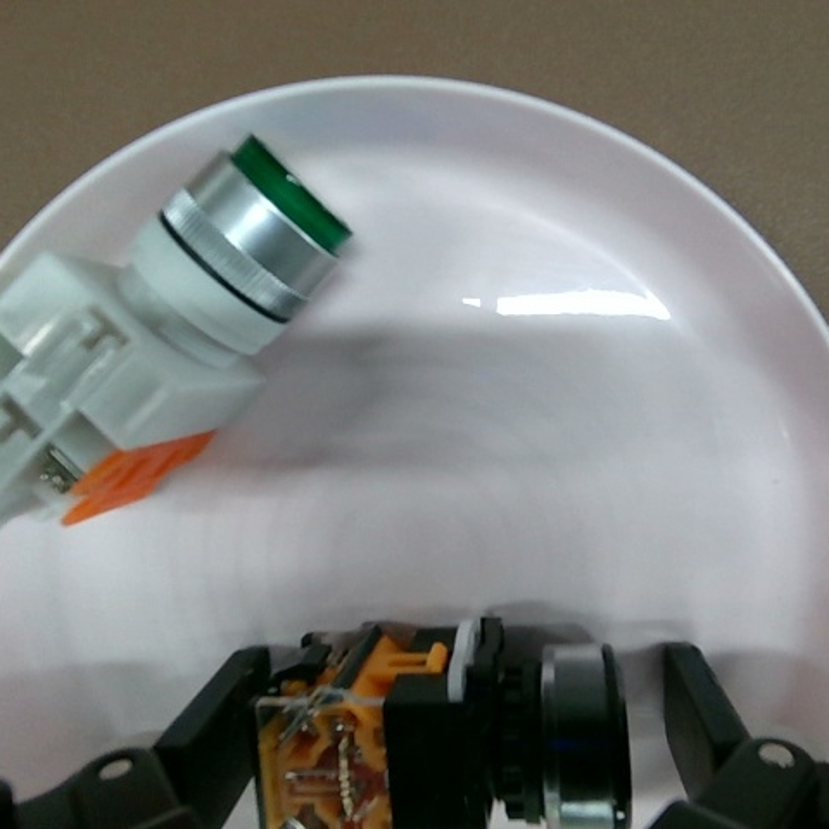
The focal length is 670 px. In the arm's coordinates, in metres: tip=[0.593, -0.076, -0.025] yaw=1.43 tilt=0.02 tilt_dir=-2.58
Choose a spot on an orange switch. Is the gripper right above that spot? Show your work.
Orange switch: at (456, 736)
Spot straight below the gripper: (467, 660)
Error right in the image: about 0.002 m
Error up in the image: about 0.008 m (measured parallel to the ground, though from here the point appears below the landing spot)
Image right, in the arm's axes = (cos(yaw), sin(yaw)) = (cos(1.43), sin(1.43)) = (0.140, 0.990)
Image up, in the arm's axes = (-sin(yaw), cos(yaw)) = (-0.990, 0.140)
Move = error right * image right + error up * image up = 0.002 * (0.140, 0.990) + 0.008 * (-0.990, 0.140) = (-0.008, 0.003) m
Target = tip + move = (0.593, -0.076) + (-0.008, 0.003) = (0.585, -0.073) m
Distance to move = sqrt((-0.008)^2 + 0.003^2) = 0.009 m
Lined up (within 0.02 m)? 0.009 < 0.02, so yes
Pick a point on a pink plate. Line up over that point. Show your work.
Pink plate: at (646, 432)
Spot straight below the gripper: (467, 660)
Error right in the image: about 0.039 m
Error up in the image: about 0.059 m
Image right, in the arm's axes = (cos(yaw), sin(yaw)) = (cos(1.43), sin(1.43)) = (0.140, 0.990)
Image up, in the arm's axes = (-sin(yaw), cos(yaw)) = (-0.990, 0.140)
Move = error right * image right + error up * image up = 0.039 * (0.140, 0.990) + 0.059 * (-0.990, 0.140) = (-0.053, 0.047) m
Target = tip + move = (0.593, -0.076) + (-0.053, 0.047) = (0.540, -0.029) m
Distance to move = sqrt((-0.053)^2 + 0.047^2) = 0.071 m
Lined up before moving (within 0.02 m)? 0.071 >= 0.02, so no
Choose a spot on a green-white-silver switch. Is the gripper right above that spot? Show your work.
Green-white-silver switch: at (163, 361)
Spot straight below the gripper: (467, 660)
Error right in the image: about -0.044 m
Error up in the image: about 0.075 m
Image right, in the arm's axes = (cos(yaw), sin(yaw)) = (cos(1.43), sin(1.43)) = (0.140, 0.990)
Image up, in the arm's axes = (-sin(yaw), cos(yaw)) = (-0.990, 0.140)
Move = error right * image right + error up * image up = -0.044 * (0.140, 0.990) + 0.075 * (-0.990, 0.140) = (-0.080, -0.033) m
Target = tip + move = (0.593, -0.076) + (-0.080, -0.033) = (0.513, -0.109) m
Distance to move = sqrt((-0.080)^2 + (-0.033)^2) = 0.087 m
Lined up (within 0.02 m)? 0.087 >= 0.02, so no
